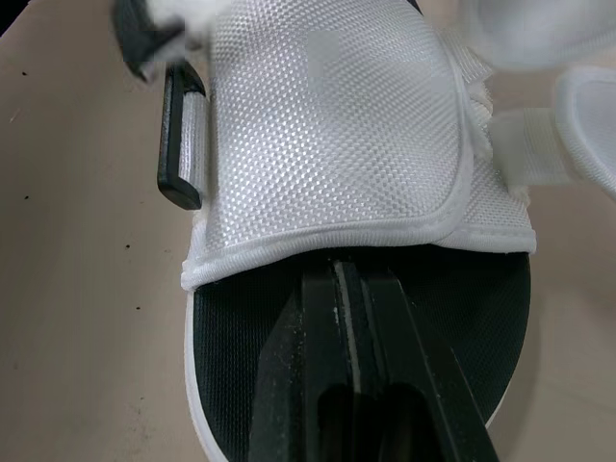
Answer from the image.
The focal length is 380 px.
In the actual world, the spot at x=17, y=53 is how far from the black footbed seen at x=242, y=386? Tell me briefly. 19.3 centimetres or so.
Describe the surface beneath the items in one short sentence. It is a plain beige-brown surface with a few small dark specks.
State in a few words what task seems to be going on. Handling a strapped sandal or shoe.
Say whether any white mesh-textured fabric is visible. Yes, there is.
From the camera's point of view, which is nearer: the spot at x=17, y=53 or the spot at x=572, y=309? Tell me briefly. The spot at x=572, y=309, it seems.
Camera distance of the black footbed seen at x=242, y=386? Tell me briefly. 8.5 centimetres or so.
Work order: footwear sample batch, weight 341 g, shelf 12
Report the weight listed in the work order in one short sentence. The listed weight is 341 g.
